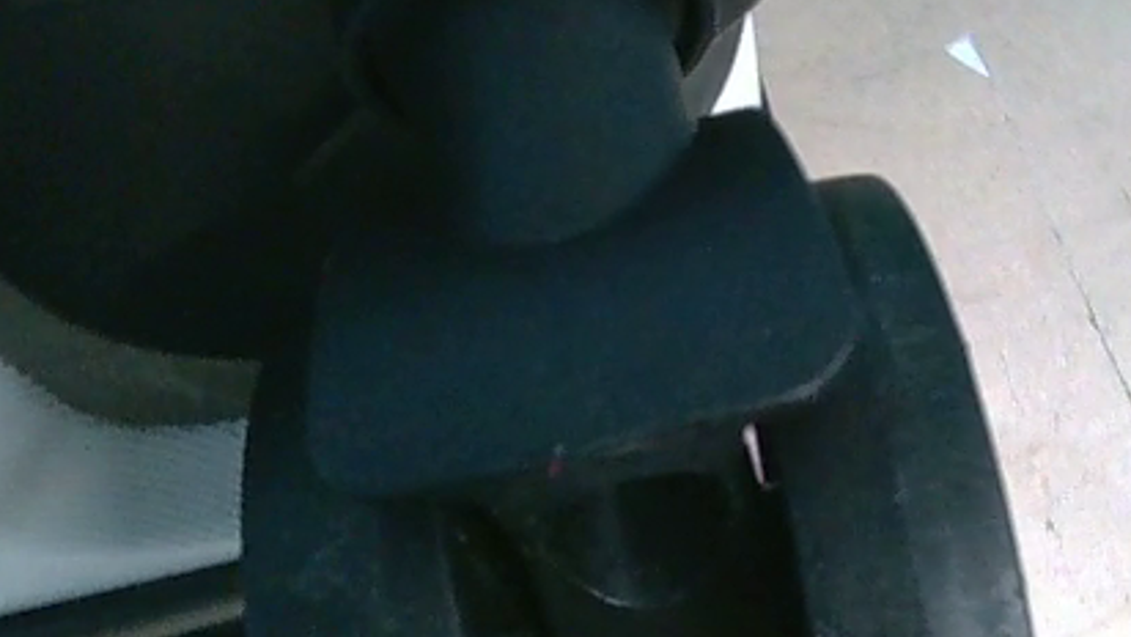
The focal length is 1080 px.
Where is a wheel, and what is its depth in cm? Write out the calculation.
Pixel: (907, 588)
Edge pixels: (801, 587), (1018, 549)
Apparent size = √((1018 - 801)² + (587 - 549)²) = 220 px
True size ≈ 1.3 cm
Depth = focal length · true size / apparent size = 1080 · 1.3 / 220 = 6.4 cm
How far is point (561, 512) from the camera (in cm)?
6.8
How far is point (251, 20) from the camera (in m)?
0.076
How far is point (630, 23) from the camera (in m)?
0.070
